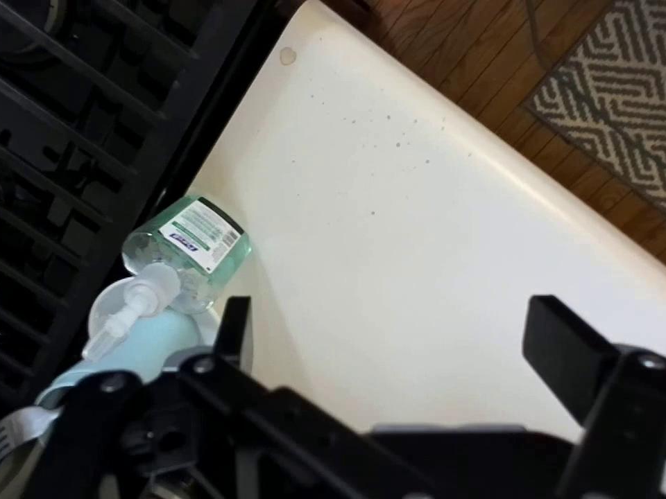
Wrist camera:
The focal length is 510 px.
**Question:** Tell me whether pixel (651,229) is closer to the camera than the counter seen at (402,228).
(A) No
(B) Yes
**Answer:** A

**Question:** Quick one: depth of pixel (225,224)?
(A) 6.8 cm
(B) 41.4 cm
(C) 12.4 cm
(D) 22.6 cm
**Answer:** B

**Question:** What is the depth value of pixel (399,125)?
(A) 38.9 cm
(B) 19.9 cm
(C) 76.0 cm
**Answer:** A

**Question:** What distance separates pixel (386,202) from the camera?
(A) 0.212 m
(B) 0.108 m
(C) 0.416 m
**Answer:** C

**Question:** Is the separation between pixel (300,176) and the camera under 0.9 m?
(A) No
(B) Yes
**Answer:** B

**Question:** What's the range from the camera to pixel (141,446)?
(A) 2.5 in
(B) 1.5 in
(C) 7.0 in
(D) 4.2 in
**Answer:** D

